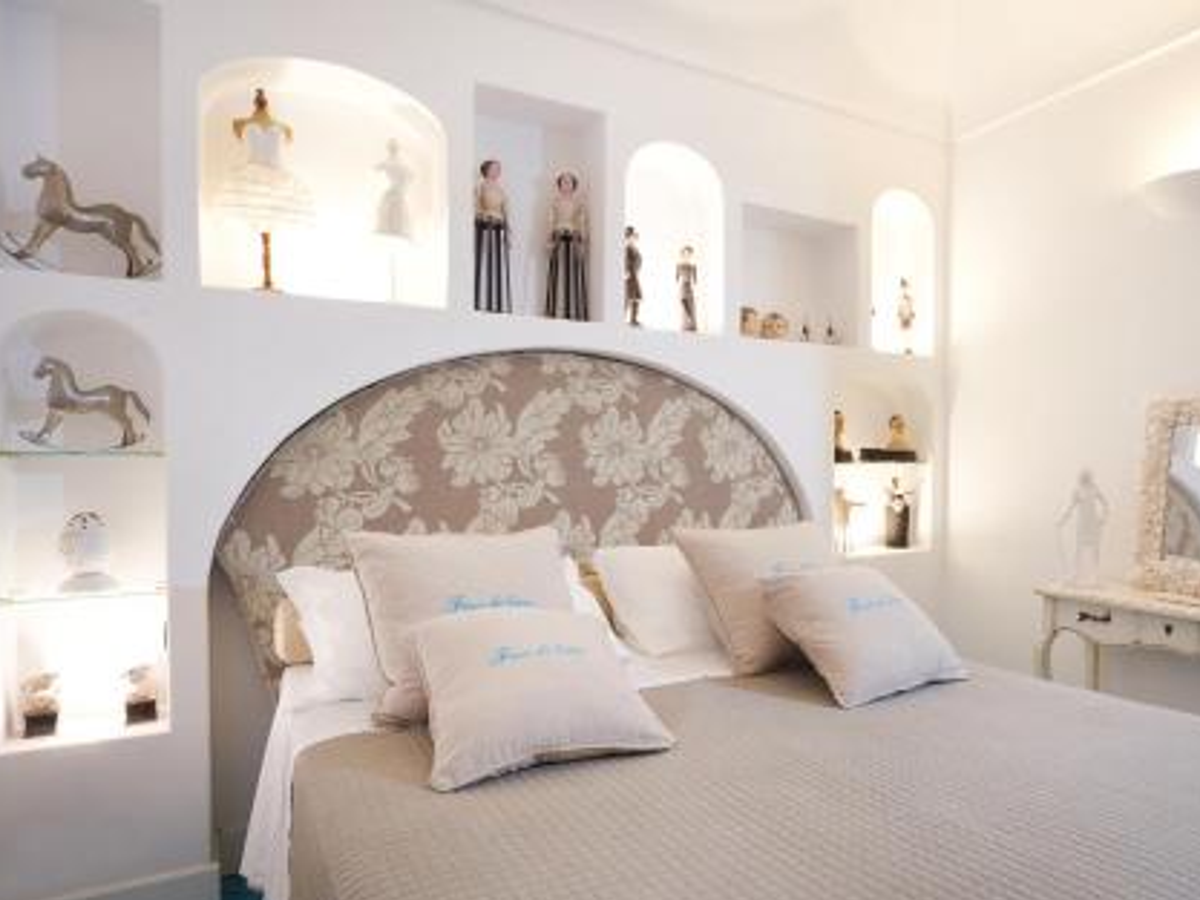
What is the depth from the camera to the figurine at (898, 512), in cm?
356.8
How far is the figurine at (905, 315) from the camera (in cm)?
357.4
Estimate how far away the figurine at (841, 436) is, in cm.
342.0
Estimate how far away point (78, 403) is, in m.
1.994
